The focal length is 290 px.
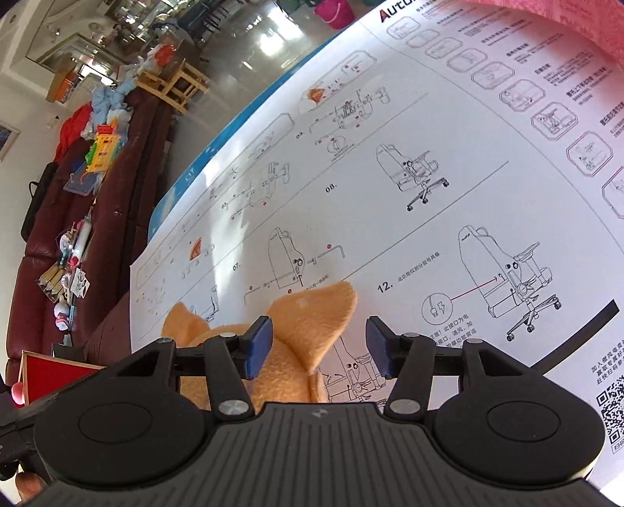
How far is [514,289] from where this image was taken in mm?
154

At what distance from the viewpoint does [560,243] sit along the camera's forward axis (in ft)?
0.465

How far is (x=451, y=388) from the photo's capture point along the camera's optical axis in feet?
0.492

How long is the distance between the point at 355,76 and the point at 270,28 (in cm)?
248.4

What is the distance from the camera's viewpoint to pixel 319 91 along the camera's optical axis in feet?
1.065

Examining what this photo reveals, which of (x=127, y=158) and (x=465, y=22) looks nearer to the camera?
(x=465, y=22)

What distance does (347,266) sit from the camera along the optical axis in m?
0.230

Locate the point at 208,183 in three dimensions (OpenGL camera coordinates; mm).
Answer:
(-168, 105, -406)

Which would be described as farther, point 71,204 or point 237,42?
point 237,42

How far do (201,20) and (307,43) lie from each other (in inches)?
123.38

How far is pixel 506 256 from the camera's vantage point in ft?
0.533

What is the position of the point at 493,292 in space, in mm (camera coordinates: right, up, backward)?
(109, -24, -161)

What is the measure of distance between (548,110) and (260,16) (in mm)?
3356

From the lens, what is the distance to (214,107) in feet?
6.027

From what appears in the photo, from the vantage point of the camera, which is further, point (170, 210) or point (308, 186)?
point (170, 210)

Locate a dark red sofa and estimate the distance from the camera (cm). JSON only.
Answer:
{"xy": [97, 234], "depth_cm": 118.1}

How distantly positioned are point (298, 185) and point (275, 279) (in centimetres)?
9.7

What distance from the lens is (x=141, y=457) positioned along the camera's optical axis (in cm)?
3.7
